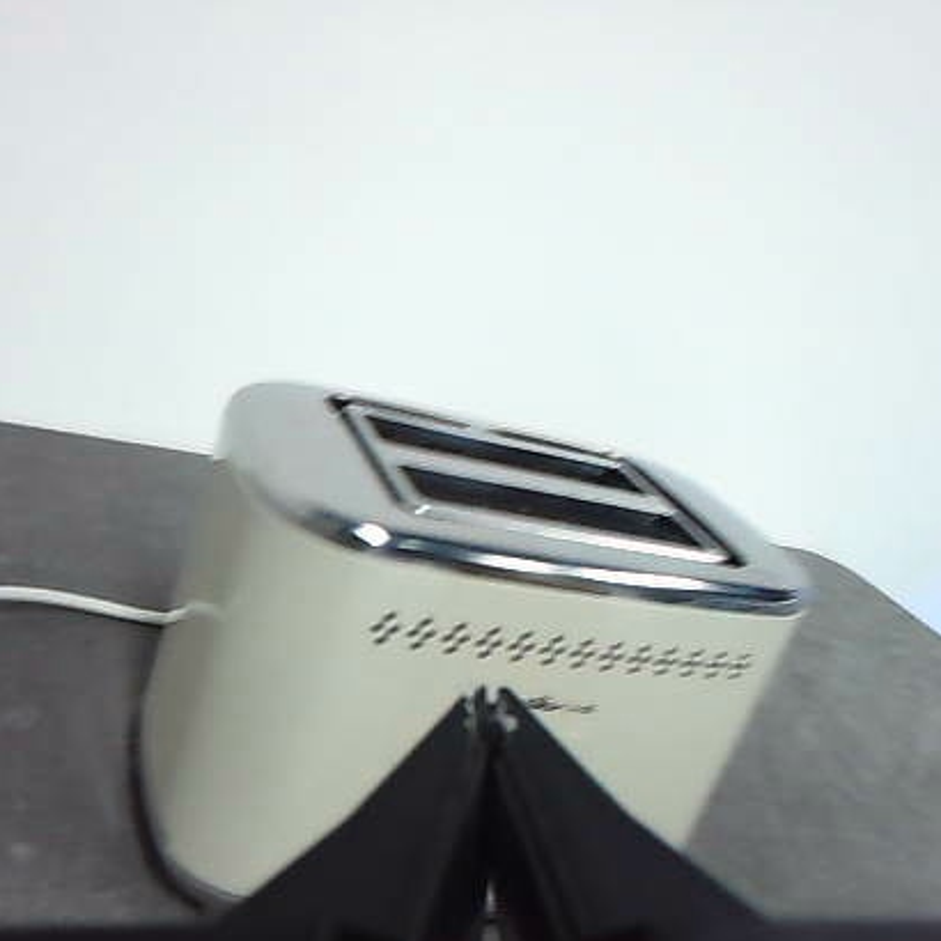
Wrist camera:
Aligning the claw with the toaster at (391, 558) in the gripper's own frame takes 3.2 centimeters left and 6.3 centimeters down.
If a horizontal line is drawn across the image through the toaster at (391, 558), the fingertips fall below it.
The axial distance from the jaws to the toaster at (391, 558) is 20.2 centimeters.
